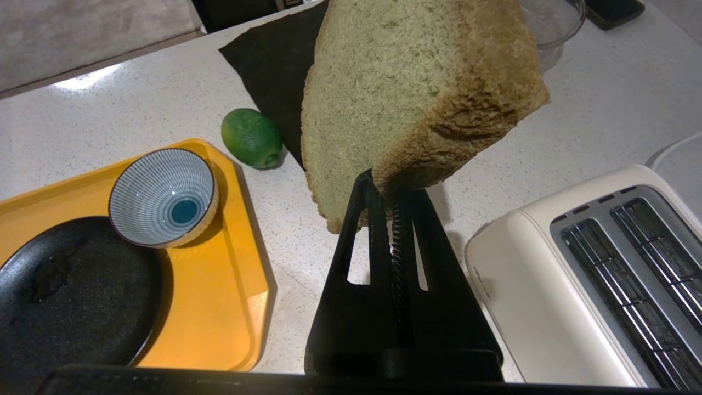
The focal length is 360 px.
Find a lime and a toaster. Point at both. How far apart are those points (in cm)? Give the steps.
Lime: pixel (249, 132), depth ≈ 41.1 cm
Toaster: pixel (583, 261), depth ≈ 25.5 cm
Gap in the image plane ≈ 31.2 cm
Depth gap = 41.1 - 25.5 = 15.6 cm
Total distance = sqrt(gap in the image plane^2 + depth gap^2) = sqrt(31.2^2 + 15.6^2) = 34.9 cm
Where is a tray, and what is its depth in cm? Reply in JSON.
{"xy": [210, 336], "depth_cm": 37.1}
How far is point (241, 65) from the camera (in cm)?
51.5
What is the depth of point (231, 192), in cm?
41.1
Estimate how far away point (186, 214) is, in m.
0.416
